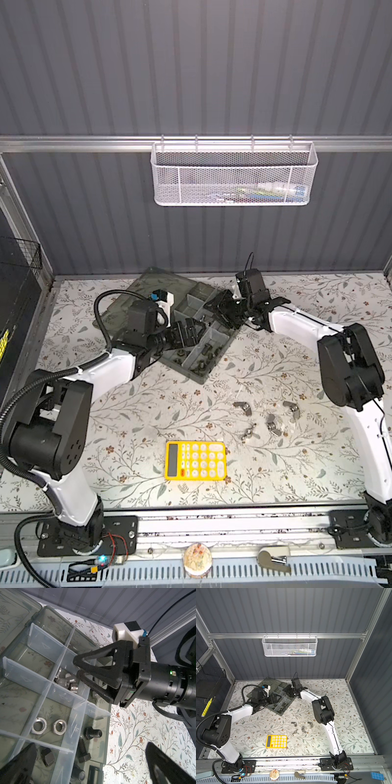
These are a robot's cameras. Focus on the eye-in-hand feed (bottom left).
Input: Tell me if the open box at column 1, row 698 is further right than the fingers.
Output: no
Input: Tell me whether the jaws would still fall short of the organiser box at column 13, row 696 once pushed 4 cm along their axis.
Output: yes
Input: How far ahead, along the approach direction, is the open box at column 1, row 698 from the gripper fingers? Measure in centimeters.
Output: Roughly 8.1 cm ahead of the tips.
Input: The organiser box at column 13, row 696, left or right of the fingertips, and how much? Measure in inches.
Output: 4.8 in to the left, roughly.
